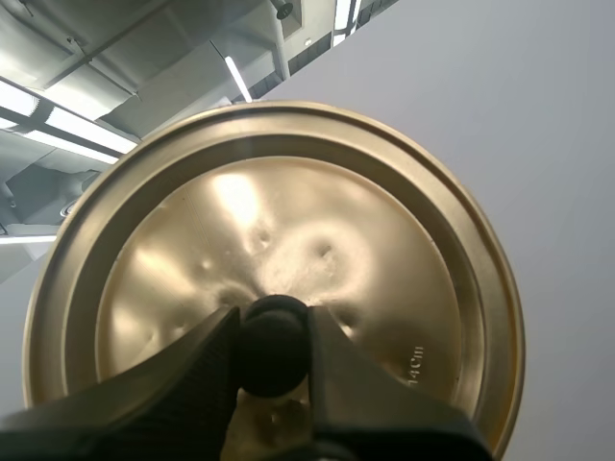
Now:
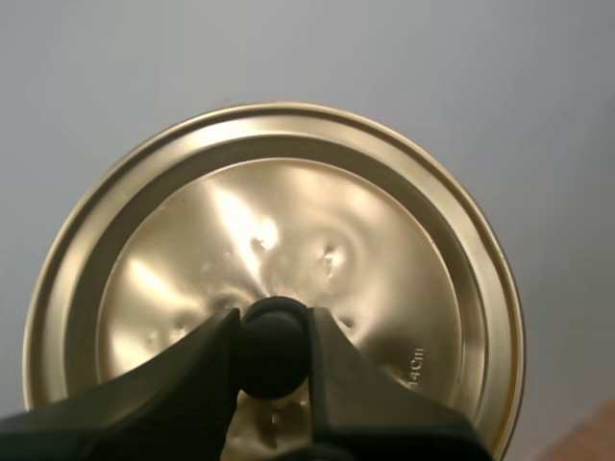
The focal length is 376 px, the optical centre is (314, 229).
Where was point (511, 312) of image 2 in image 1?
moved
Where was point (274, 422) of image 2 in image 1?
moved
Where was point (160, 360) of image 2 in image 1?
on the gripper
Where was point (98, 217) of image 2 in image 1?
moved
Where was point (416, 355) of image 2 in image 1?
moved
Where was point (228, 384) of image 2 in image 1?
on the gripper
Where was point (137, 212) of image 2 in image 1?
moved
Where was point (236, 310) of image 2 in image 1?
on the gripper
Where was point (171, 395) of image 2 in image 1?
on the gripper
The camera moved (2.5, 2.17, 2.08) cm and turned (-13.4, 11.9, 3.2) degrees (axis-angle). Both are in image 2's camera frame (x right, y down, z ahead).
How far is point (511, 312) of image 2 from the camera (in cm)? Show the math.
In image 1: it moved, so can't triangulate
Estimated depth ≈ 13.2 cm
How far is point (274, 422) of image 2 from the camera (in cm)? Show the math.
In image 1: it moved, so can't triangulate
Estimated depth ≈ 13.5 cm
